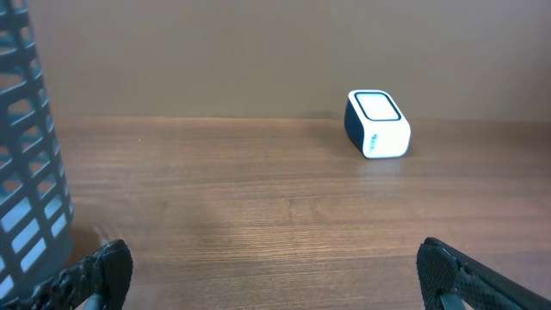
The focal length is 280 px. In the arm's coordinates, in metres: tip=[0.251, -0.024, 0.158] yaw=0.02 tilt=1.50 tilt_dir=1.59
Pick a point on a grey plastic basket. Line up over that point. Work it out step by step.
Grey plastic basket: at (25, 172)
Spot straight below the gripper: below the picture
Offset right in the picture ~ -0.186 m
Offset up in the picture ~ 0.107 m
Picture right, in the arm's axes = (cos(yaw), sin(yaw)) = (cos(0.02), sin(0.02)) = (1.000, 0.020)
Picture up, in the arm's axes = (-sin(yaw), cos(yaw)) = (-0.020, 1.000)
Move = offset right * picture right + offset up * picture up = -0.186 * (1.000, 0.020) + 0.107 * (-0.020, 1.000) = (-0.188, 0.103) m
Target = tip + move = (0.251, -0.024) + (-0.188, 0.103) = (0.063, 0.079) m
Distance to move = sqrt((-0.188)**2 + 0.103**2) = 0.214 m
Lined up before moving (within 0.02 m)? 0.214 >= 0.02, so no
